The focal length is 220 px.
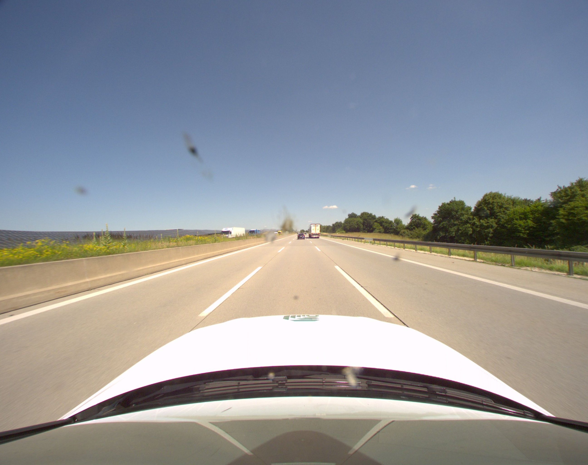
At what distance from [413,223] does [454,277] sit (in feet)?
242

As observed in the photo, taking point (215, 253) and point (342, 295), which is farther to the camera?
point (215, 253)

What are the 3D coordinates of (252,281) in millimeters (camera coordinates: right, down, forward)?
(-1488, 1611, 7198)

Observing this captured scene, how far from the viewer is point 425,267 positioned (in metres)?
9.31

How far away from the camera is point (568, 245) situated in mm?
23442

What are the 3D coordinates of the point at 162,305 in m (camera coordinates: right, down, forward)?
(-2.98, 1.60, 4.84)

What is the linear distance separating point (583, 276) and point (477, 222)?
1844 inches

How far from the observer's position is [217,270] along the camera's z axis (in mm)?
9521

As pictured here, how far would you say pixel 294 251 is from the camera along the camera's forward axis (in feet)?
62.6

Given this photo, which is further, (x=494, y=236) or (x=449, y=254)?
(x=494, y=236)

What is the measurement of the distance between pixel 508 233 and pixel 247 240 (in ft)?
154

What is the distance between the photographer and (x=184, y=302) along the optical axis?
5088 millimetres

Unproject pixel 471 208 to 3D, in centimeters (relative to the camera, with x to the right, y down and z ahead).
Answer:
(4312, -553, 5480)

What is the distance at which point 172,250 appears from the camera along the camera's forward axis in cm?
1068

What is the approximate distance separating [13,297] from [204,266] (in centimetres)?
635

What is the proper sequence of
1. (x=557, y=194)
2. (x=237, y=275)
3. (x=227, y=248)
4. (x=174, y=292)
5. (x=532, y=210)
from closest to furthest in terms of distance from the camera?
(x=174, y=292)
(x=237, y=275)
(x=227, y=248)
(x=557, y=194)
(x=532, y=210)

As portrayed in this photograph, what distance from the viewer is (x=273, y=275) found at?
819cm

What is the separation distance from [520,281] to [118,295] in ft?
37.1

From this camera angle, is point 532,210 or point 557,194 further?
point 532,210

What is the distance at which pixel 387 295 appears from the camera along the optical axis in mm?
5230

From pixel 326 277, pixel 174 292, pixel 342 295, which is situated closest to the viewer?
pixel 342 295

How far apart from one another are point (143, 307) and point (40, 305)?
2.64m

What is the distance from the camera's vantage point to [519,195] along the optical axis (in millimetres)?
45752
